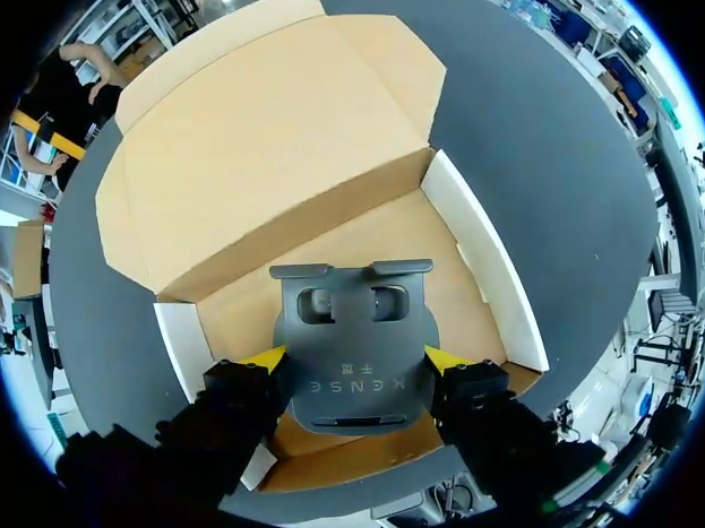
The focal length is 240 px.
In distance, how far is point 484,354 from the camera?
0.432 ft

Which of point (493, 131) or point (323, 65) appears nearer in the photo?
point (323, 65)

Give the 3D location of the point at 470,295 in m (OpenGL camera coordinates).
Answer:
(0.074, -0.020, -0.137)

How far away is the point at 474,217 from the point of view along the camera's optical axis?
0.108 m

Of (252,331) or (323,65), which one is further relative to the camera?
(252,331)

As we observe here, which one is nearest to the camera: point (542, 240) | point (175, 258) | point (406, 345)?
point (406, 345)

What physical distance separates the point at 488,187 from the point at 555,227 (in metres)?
0.070

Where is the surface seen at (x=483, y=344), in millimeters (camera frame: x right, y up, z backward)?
(85, -53, -132)

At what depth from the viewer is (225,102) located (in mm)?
102

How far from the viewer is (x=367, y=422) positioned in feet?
0.300

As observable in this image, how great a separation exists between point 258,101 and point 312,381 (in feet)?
0.469

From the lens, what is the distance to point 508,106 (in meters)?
0.153

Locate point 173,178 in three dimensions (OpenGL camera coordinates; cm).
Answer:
(-10.3, 4.9, -10.2)

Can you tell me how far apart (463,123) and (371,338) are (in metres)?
0.175

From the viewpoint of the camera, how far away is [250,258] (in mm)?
133

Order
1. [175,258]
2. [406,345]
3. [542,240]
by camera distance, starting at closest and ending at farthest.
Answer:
[406,345] < [175,258] < [542,240]

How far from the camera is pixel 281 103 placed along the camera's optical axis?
10.2 centimetres

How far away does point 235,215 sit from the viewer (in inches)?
4.24

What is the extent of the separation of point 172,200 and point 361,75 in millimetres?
126

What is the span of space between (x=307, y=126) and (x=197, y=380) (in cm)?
16.5

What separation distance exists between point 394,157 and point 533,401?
8.09 inches

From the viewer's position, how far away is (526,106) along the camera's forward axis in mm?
152
